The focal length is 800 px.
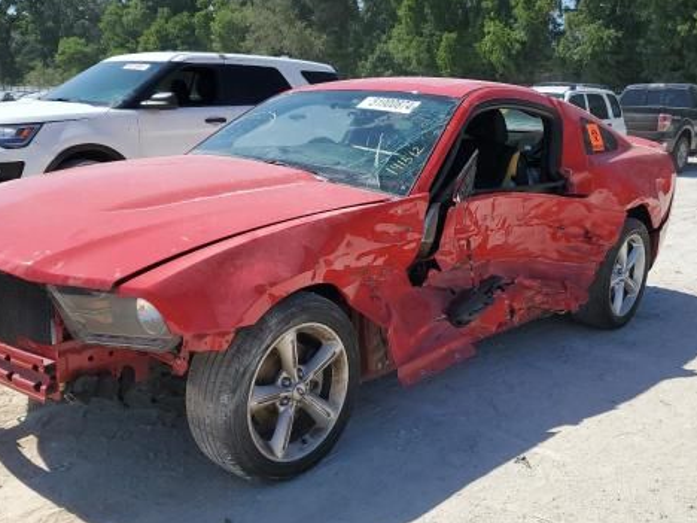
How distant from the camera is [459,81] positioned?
4711 mm

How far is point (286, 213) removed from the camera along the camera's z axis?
3.35m

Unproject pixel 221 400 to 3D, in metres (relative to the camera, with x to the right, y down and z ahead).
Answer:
(-0.49, 0.54, 3.04)

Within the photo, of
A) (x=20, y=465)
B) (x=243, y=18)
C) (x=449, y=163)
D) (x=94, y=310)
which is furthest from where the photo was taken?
(x=243, y=18)

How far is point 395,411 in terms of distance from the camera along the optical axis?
4.16 metres

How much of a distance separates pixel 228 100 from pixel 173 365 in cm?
680

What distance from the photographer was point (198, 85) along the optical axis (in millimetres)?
9119

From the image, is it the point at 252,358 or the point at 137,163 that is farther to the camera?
the point at 137,163

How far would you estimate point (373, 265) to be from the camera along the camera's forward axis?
3.60m

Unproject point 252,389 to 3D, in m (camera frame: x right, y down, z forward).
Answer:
(-0.38, 0.51, 3.14)

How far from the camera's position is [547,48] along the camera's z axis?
144 ft

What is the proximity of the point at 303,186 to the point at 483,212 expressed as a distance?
1.06 metres

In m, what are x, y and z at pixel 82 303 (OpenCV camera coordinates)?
(-0.97, 0.15, 2.87)

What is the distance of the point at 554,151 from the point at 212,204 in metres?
2.52

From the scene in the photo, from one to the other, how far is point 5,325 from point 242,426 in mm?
1087

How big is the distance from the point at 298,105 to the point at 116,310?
2.38 meters

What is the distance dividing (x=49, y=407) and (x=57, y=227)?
1270 mm

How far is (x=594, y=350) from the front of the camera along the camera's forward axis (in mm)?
5340

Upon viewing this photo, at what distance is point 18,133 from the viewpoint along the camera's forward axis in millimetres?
7472

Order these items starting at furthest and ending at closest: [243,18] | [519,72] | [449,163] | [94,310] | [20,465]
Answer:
[243,18] > [519,72] > [449,163] > [20,465] > [94,310]

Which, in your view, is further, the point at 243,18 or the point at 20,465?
the point at 243,18

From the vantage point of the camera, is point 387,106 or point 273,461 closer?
point 273,461

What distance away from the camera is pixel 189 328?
280cm
